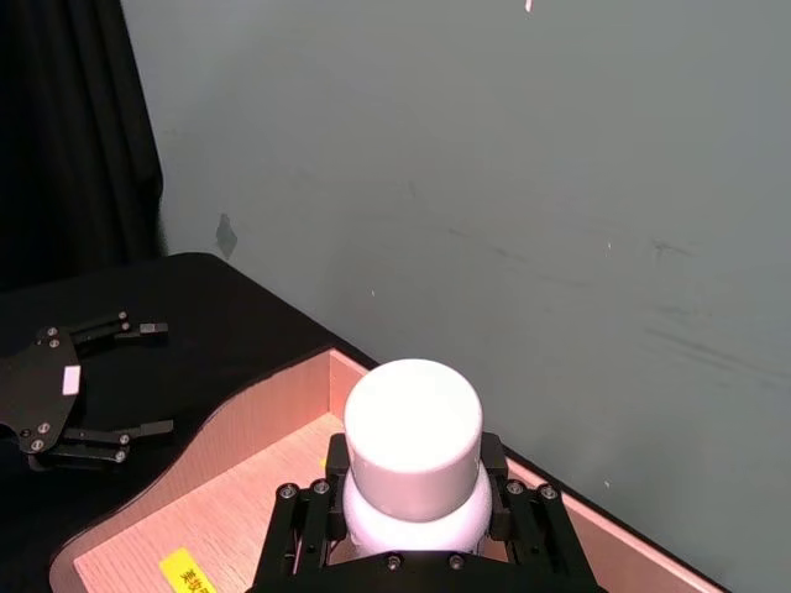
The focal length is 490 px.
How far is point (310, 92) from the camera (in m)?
0.52
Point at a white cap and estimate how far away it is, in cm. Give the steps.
Location: (413, 419)
Edges: (413, 360), (413, 520)
Size in pixels = 520 - 360 = 160 px
Actual size: about 4.2 cm
Depth = focal length * actual size / size in pixels = 490 * 4.2 / 160 = 12.9 cm
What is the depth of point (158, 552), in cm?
25.4
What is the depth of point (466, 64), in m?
0.38
